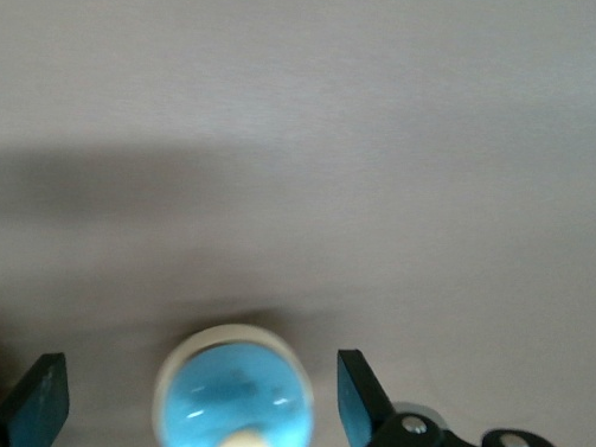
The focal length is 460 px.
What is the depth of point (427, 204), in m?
0.199
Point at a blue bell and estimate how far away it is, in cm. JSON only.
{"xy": [234, 412], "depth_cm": 16.2}
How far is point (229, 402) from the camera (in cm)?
16.3
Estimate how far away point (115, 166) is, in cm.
18.3
